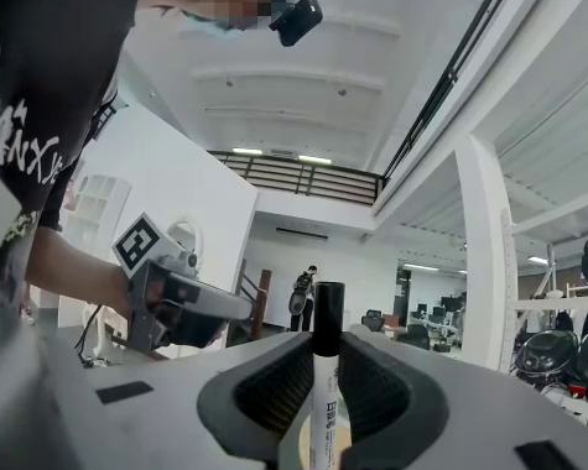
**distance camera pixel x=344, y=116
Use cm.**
approximately 509.9 cm

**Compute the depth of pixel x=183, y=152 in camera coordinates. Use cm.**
approximately 220.2 cm

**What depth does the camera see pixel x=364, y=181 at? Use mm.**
approximately 3786 mm

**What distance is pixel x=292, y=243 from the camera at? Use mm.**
approximately 4521 mm

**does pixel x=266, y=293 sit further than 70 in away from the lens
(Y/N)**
Y

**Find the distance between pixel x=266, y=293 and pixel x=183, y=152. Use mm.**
approximately 2524 mm

